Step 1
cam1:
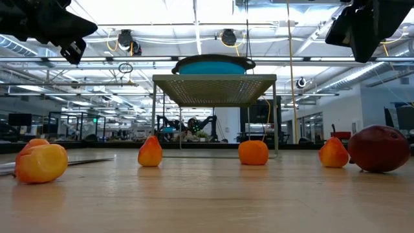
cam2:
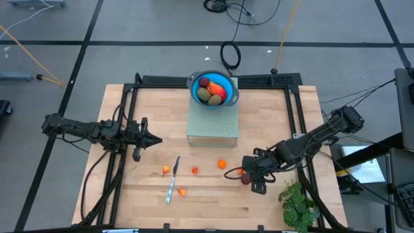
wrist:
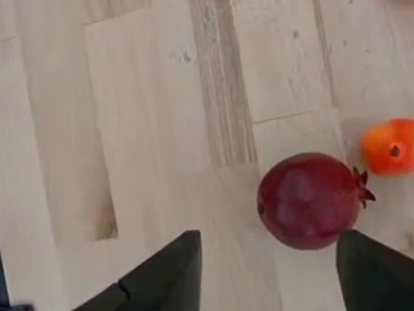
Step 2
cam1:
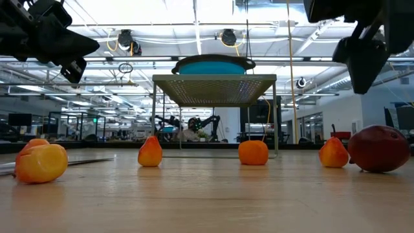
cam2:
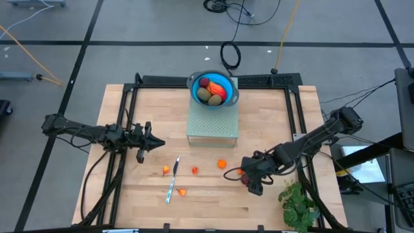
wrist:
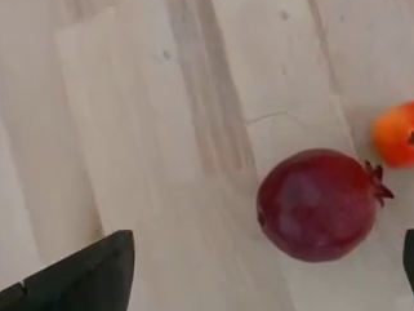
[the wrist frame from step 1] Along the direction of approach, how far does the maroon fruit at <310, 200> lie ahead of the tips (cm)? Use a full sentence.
Only counting the approach direction, the maroon fruit at <310, 200> is forward of the fingertip plane by 7.6 centimeters.
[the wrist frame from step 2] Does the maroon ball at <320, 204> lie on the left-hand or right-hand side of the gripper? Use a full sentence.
Relative to the end effector, the maroon ball at <320, 204> falls on the right.
